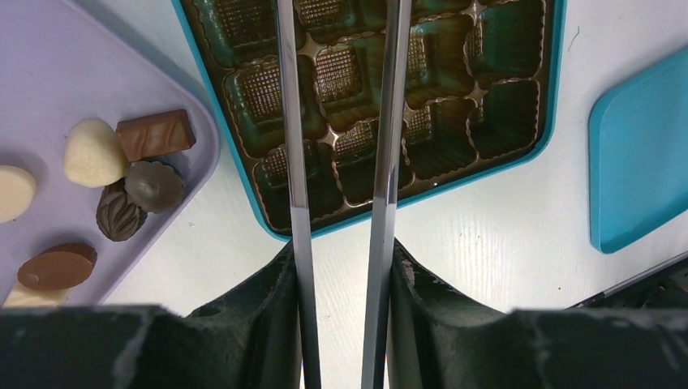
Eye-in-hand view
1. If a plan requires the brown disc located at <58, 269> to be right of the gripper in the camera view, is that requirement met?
no
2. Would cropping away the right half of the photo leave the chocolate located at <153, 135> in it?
yes
